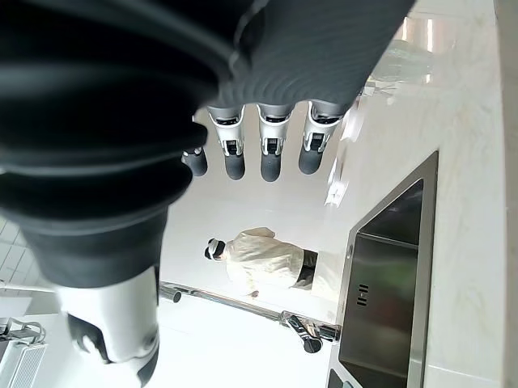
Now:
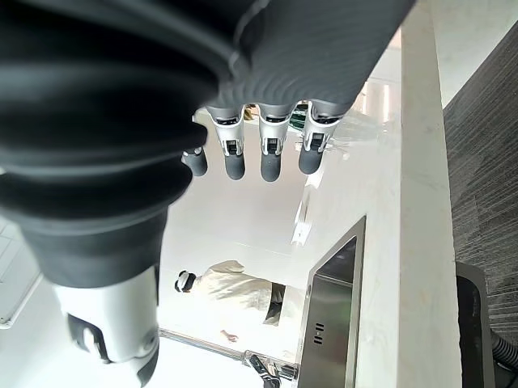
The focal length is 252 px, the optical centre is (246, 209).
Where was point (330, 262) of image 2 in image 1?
[379, 217]
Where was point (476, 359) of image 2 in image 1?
out of view
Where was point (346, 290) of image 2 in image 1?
[398, 250]
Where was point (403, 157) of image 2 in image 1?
[503, 58]
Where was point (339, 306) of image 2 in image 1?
[386, 266]
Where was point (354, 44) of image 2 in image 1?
on the gripper
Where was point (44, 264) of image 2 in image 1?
on the gripper
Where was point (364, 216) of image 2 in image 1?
[436, 151]
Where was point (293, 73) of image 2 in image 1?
on the gripper
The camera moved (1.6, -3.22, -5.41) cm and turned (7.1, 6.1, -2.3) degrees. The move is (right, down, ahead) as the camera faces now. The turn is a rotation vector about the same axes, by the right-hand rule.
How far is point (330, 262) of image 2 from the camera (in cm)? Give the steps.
In image 1: (379, 217)
Lens distortion: small
With the camera's turn undone = (379, 217) rotated by (-7.1, -6.1, 2.3) degrees = (347, 252)
Shift in x = 347 − 330 = 17 px
Pixels from centre = 347 − 246 = 101 px
Depth = (focal length × move right − pixels from centre × move ahead) / shift = (252 × 1.6 − 101 × (-5.41)) / 17 = (403.2 − (-546.41)) / 17 = 949.61 / 17 = 55.9 cm
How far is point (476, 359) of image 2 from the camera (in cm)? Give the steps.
In image 1: out of view, so can't triangulate
Depth ≈ 31.8 cm
